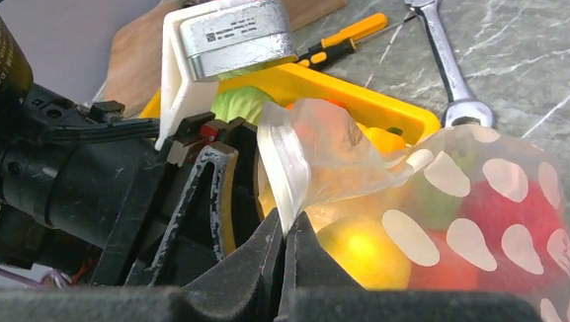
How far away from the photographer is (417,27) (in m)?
0.477

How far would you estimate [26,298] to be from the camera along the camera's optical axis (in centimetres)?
3.4

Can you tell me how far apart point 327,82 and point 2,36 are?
312 millimetres

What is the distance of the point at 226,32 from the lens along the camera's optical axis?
165mm

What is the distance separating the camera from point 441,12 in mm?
470

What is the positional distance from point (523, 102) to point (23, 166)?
38.5cm

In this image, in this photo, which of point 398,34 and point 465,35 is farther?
point 398,34

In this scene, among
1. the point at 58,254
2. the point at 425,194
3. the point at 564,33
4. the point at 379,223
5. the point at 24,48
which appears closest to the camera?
the point at 379,223

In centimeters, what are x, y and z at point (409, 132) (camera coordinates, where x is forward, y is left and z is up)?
(37.7, -11.1, 2.5)

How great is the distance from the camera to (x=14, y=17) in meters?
0.710

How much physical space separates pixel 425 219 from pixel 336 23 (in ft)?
1.372

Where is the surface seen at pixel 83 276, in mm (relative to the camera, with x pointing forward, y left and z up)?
(566, 261, -149)

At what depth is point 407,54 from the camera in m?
0.469

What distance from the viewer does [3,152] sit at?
18.7 cm

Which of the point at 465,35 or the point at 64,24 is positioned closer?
the point at 465,35

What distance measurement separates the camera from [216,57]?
0.545 feet

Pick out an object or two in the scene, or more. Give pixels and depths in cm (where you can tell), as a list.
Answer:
- yellow-handled screwdriver (343, 36): 50.8 cm
- silver wrench (444, 46): 44.2 cm
- clear dotted zip-top bag (482, 225)

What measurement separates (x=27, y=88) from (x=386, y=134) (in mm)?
262
